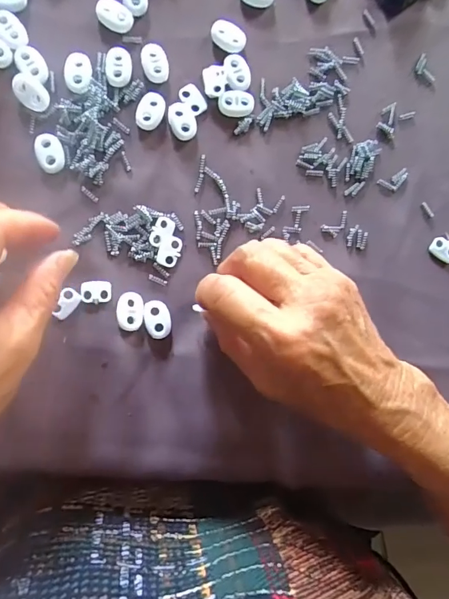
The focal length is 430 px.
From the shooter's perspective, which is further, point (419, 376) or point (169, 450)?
point (169, 450)

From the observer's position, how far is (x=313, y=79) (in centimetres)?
28.1

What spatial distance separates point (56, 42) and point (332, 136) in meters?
0.18

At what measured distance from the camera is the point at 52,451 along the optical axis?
25.1 cm

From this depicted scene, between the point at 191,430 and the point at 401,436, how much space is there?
11.9cm

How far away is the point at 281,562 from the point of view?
227mm

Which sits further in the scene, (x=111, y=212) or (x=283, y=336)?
(x=111, y=212)

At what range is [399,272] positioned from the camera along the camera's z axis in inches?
11.39

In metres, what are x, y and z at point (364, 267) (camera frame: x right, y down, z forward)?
(0.093, -0.021, 0.287)

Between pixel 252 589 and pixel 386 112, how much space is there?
29.2 cm

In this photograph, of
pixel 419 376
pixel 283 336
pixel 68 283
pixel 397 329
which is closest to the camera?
pixel 283 336

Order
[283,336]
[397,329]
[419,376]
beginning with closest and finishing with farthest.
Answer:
[283,336] → [419,376] → [397,329]

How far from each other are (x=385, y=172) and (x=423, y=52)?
0.09 meters

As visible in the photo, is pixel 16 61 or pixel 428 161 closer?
pixel 16 61

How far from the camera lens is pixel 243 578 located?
21.5 cm

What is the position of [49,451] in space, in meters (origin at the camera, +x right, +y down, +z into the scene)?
(-0.101, 0.088, 0.250)

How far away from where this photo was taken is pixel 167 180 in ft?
0.88

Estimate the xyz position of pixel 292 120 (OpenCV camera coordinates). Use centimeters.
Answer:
(4.4, -11.6, 28.0)

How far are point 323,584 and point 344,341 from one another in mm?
136

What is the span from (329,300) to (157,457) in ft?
0.47

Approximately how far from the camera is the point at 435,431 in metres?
0.22

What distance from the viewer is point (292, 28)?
27.9 centimetres

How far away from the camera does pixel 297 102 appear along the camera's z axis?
0.913 ft
